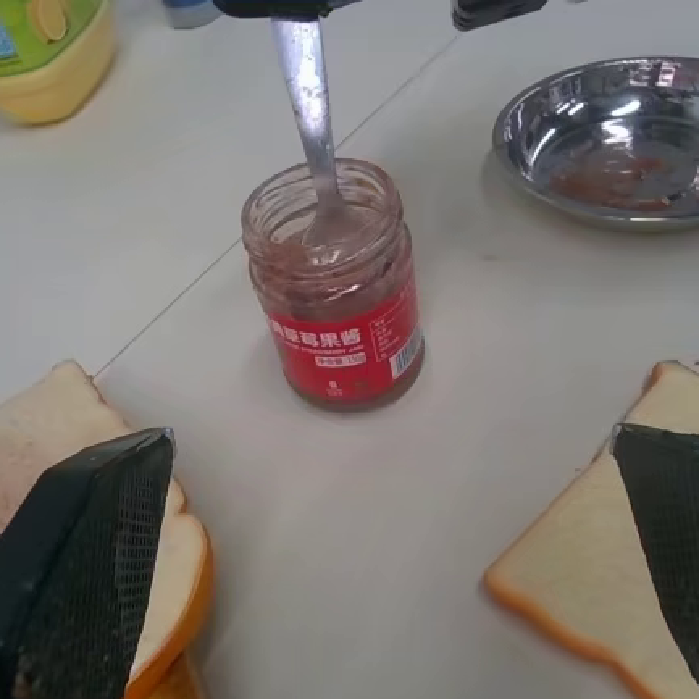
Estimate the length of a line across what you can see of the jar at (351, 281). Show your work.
Physical size ≈ 5.3 cm
Edge pixels: (260, 301), (413, 269)
Size in pixels = √((413 − 260)² + (301 − 269)²) = 156 px
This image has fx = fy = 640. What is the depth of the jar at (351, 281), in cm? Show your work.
Distance from the camera = focal length × physical size ÷ size in pixels = 640 × 5.3 ÷ 156 = 21.7 cm
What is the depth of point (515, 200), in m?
0.32
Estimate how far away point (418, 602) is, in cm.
20.0
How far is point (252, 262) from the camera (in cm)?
20.8
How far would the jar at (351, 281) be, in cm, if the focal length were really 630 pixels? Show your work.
Distance from the camera = focal length × physical size ÷ size in pixels = 630 × 5.3 ÷ 156 = 21.4 cm
